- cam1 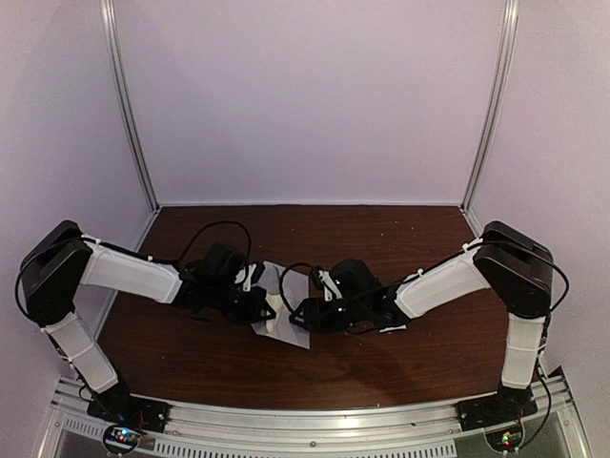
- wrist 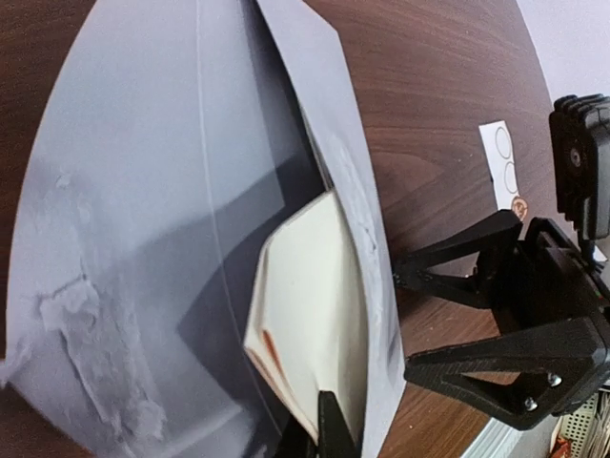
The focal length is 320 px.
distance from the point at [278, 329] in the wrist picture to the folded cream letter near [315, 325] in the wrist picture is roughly 16 mm
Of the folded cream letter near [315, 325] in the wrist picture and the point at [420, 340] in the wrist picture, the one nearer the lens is the folded cream letter near [315, 325] in the wrist picture.
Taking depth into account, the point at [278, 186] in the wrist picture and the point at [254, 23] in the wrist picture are 83 mm apart.
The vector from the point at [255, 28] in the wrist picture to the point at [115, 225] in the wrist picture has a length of 110 mm.
